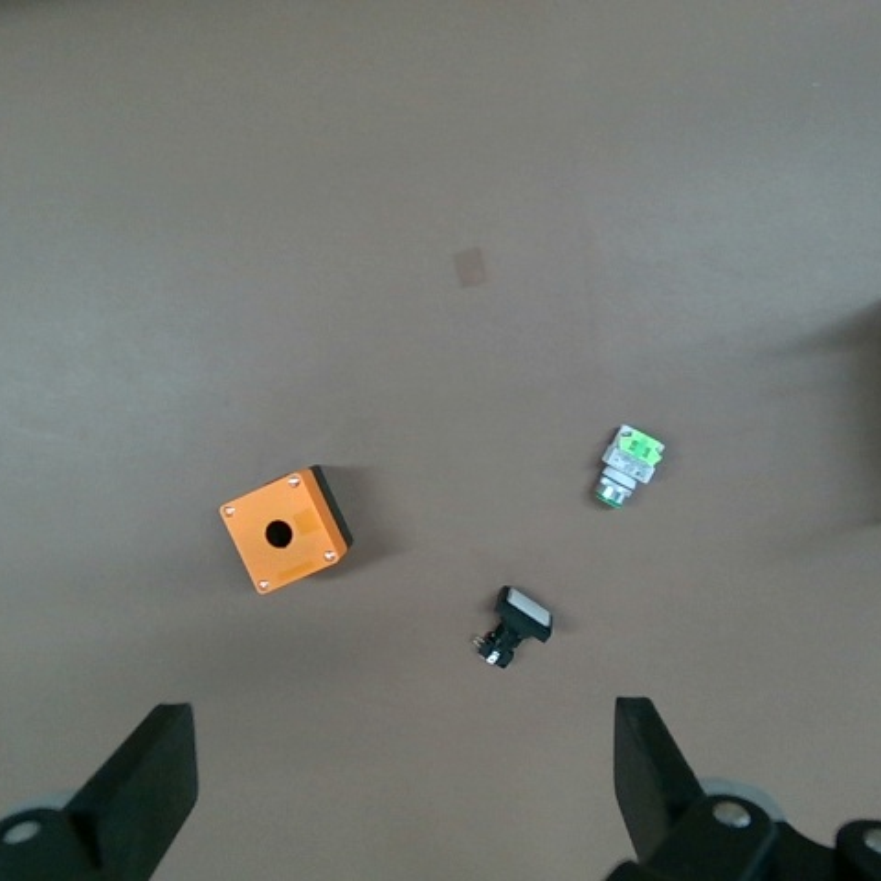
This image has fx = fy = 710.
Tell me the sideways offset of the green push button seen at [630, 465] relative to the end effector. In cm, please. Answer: right: 15.1 cm
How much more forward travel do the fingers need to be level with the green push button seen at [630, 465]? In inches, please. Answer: 16.1 in
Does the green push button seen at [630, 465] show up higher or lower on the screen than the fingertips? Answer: higher
